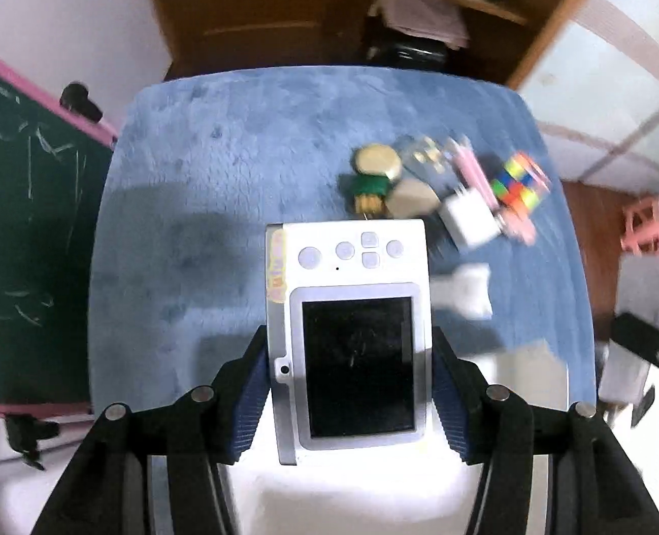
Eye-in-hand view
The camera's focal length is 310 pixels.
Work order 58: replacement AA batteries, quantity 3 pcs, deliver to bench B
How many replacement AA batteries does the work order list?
3 pcs
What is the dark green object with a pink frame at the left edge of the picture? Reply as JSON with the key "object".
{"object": "chalkboard"}
What is the distance between the camera and the white handheld game console at column 350, row 320?
0.097 metres
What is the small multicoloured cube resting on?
A blue cloth-like surface
Could you estimate how far the point at column 116, row 270 is from the camera?
0.313 metres
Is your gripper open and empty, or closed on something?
Closed on something
